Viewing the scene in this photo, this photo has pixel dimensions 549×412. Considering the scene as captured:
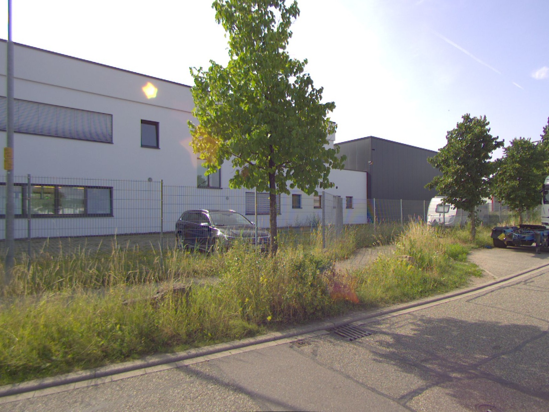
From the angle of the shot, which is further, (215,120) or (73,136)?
(73,136)

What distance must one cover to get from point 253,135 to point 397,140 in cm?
3526

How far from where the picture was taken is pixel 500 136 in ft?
48.0

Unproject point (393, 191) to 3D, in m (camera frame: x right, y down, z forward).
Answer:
(12.78, -1.56, 35.97)

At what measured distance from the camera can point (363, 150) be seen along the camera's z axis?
1327 inches

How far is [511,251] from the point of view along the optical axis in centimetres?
1254

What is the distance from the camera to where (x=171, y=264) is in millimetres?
8157

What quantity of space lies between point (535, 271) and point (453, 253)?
3.03m

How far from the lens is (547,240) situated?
13382 millimetres

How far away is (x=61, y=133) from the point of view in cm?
1759

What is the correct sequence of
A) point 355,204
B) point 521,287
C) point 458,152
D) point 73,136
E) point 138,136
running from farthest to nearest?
point 355,204 > point 138,136 > point 73,136 > point 458,152 > point 521,287

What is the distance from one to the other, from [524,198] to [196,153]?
72.7 feet

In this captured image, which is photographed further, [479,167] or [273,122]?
[479,167]

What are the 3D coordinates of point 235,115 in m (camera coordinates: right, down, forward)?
(-0.57, -1.28, 5.01)

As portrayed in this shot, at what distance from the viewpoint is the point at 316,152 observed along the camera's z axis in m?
5.68

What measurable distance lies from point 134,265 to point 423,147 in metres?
39.5

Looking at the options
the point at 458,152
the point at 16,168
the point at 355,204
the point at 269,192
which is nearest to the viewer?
the point at 269,192

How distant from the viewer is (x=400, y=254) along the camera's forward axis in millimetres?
7817

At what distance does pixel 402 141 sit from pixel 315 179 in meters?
35.2

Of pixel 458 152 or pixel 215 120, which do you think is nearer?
pixel 215 120

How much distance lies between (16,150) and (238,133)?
16.1 meters

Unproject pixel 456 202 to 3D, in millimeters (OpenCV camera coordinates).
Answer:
(8317, -178, 15229)

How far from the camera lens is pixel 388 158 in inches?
1388
